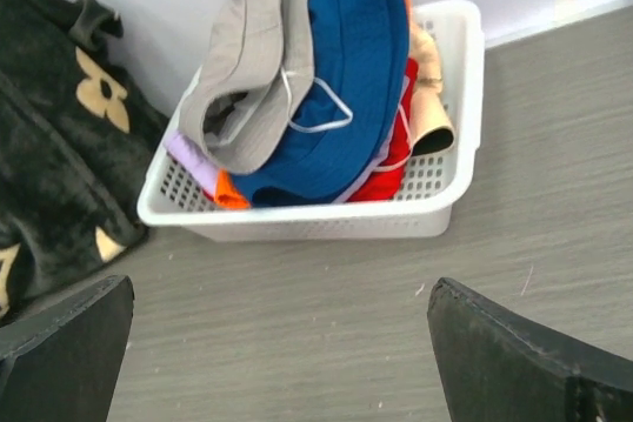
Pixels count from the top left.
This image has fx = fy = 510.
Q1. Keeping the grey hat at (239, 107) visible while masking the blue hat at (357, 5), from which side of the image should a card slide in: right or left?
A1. right

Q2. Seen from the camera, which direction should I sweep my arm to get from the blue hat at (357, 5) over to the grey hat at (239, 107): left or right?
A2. left

